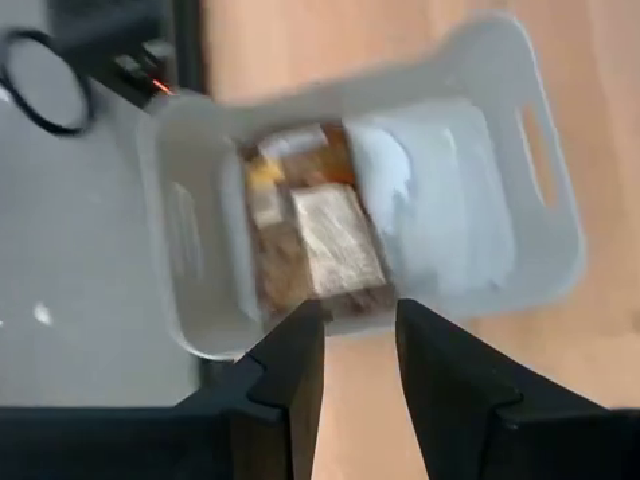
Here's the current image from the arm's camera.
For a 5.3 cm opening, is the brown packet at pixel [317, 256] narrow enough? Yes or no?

no

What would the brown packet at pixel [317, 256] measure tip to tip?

roughly 12.0 cm

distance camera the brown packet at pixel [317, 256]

roughly 25.6 cm

